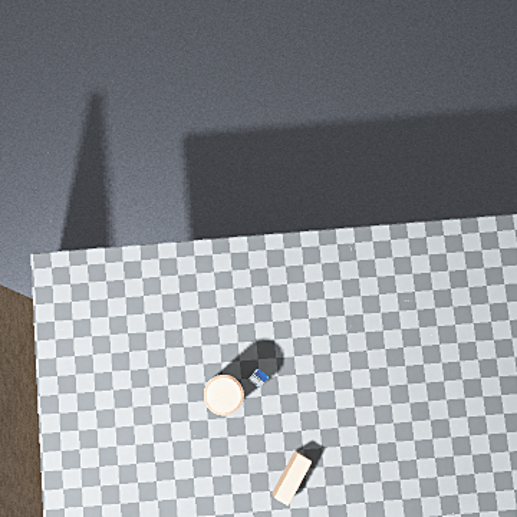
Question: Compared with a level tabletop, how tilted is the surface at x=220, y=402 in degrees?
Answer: around 1°

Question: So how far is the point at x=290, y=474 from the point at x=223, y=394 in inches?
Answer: around 6.7in

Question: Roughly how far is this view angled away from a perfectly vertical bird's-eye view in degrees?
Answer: around 9°

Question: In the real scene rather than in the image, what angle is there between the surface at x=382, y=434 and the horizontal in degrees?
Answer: around 0°

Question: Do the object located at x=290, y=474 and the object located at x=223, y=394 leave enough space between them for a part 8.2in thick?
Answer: no

